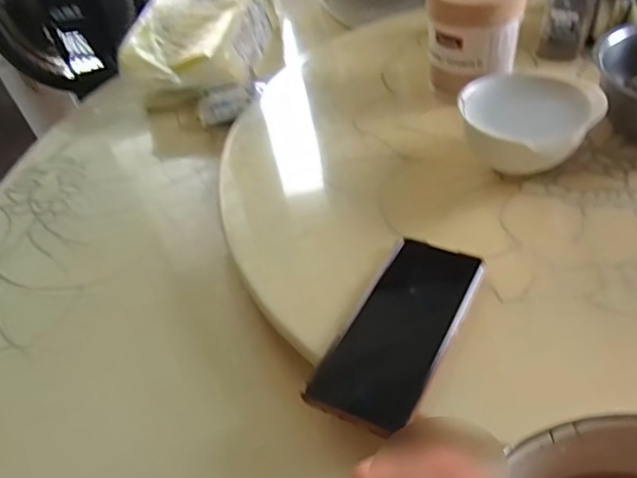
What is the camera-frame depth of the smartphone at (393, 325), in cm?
36.8
